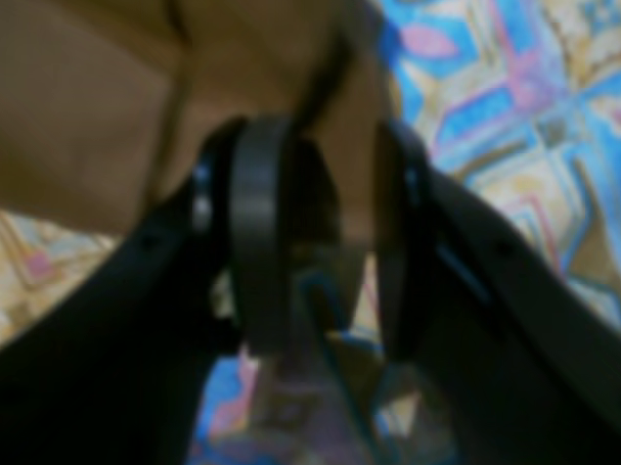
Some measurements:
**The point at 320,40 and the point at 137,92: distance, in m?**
My estimate is 0.045 metres.

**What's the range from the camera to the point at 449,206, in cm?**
9.0 centimetres.

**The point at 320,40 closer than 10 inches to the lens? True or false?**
True

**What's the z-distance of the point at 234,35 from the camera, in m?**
It's roughly 0.130 metres from the lens.

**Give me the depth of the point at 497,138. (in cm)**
Somewhere near 14.8 centimetres.

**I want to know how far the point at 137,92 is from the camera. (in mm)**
Depth: 133 millimetres.

